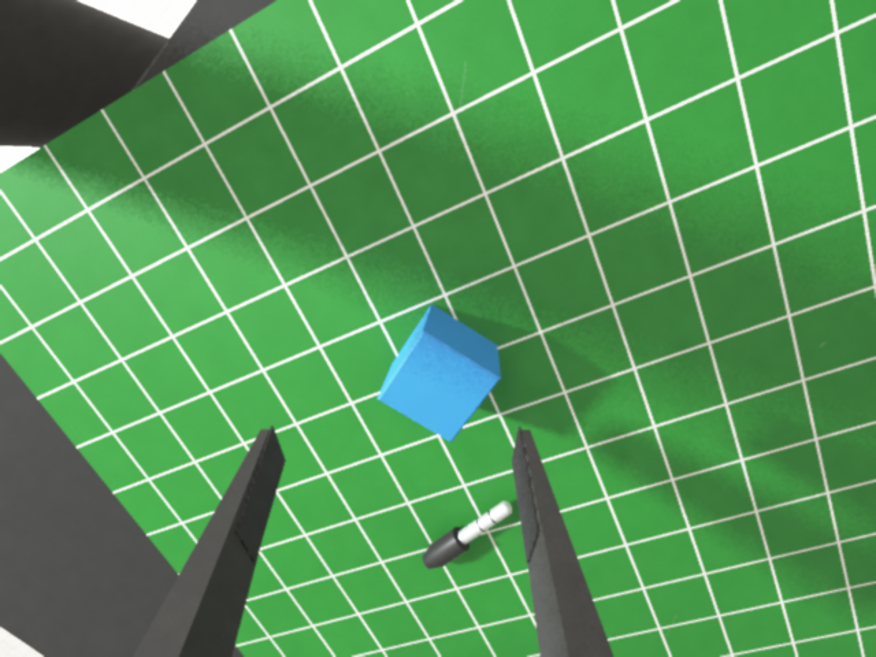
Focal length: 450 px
> Fingertips to the plug, what's the distance, in mm? A rough figure will do. Tell me briefly.
109 millimeters in a straight line.
> How far ahead of the fingertips is point (106, 423), measured along the gripper's pointing direction, in mm? A rough figure will do. Tell me briefly.
60 millimeters in the pointing direction.
> From the TCP, which is closer: point (134, 409) or the block? Tell me briefly.
The block, it's closer.
> Work out how far left or right point (513, 248) is from the claw. In mm, please. A rough figure will do. Tell me briefly.
About 41 millimeters right.
